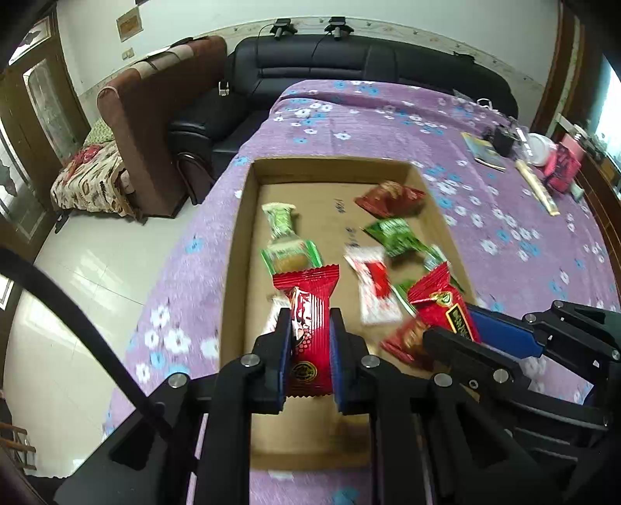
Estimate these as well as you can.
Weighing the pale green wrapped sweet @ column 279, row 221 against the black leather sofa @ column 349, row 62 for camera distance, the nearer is the pale green wrapped sweet.
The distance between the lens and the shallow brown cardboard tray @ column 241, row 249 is 21.5 centimeters.
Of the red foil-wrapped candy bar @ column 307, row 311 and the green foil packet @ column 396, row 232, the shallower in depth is the red foil-wrapped candy bar.
